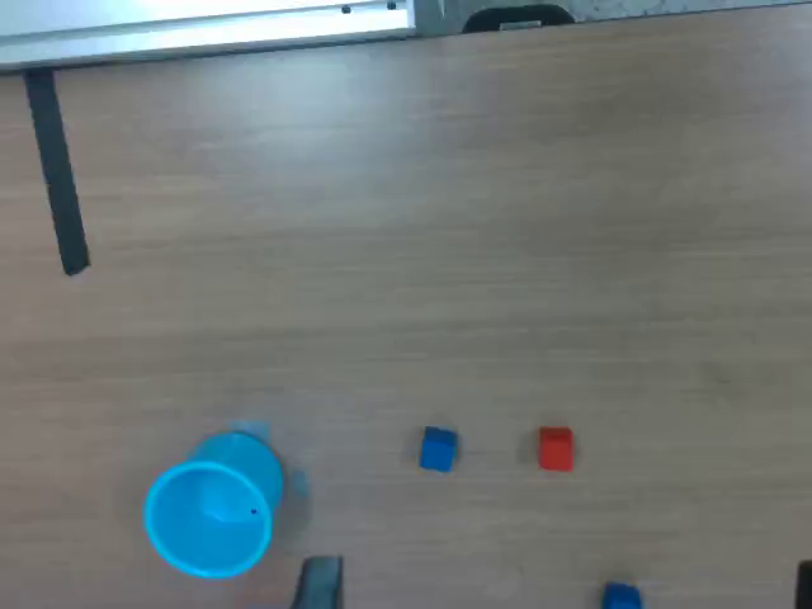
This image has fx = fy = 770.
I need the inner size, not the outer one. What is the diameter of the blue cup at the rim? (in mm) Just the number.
92
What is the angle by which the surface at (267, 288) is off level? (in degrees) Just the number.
0
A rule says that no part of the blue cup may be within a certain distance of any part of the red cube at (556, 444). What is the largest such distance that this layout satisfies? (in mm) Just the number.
205
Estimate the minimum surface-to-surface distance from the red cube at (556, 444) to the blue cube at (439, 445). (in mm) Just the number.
64
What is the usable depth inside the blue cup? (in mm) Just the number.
70
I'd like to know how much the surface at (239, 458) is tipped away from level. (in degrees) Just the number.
83
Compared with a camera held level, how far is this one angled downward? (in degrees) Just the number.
74
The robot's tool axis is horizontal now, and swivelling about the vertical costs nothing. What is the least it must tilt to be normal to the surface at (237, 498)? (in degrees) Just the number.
90
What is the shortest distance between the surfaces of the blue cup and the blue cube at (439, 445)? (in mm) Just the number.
112
